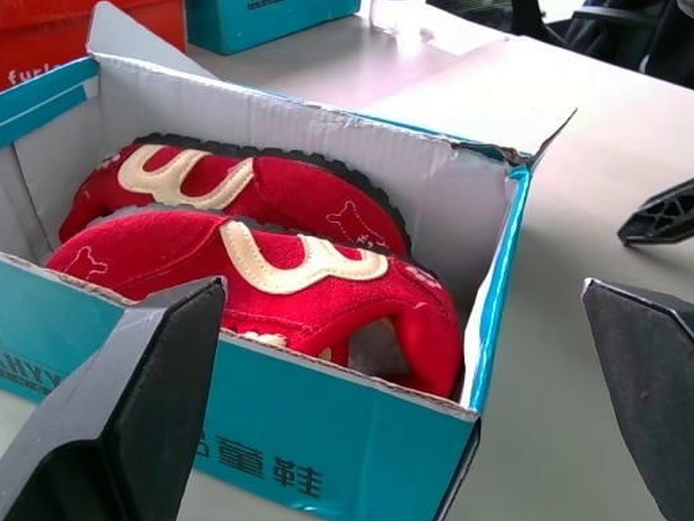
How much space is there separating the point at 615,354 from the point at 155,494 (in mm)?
76

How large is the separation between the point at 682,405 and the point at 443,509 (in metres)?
0.085

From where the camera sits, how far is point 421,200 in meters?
0.220

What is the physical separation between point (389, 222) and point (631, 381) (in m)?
0.135

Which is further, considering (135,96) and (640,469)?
(135,96)

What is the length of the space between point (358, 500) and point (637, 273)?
0.207 m

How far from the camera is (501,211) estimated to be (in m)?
0.208

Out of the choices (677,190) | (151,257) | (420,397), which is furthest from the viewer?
(677,190)

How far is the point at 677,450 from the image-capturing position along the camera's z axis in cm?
7.1

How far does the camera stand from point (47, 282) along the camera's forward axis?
0.444ft

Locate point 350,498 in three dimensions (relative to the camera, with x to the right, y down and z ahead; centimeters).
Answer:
(0.1, 6.9, 15.2)

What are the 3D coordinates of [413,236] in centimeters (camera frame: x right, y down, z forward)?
(2.9, -1.0, 23.0)

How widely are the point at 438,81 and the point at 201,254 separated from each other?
35.8cm

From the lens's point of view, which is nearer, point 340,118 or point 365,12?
point 340,118

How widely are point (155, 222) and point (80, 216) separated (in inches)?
2.29

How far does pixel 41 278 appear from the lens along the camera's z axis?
0.135m

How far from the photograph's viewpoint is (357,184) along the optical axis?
215 millimetres

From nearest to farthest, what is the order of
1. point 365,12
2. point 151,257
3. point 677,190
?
point 151,257 → point 677,190 → point 365,12

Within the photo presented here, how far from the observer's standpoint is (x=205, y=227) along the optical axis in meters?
0.187

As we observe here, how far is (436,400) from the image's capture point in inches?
4.48

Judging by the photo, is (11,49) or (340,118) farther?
(11,49)

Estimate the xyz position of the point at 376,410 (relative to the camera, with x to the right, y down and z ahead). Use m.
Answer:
(0.007, 0.035, 0.121)

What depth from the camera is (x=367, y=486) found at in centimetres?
14.4
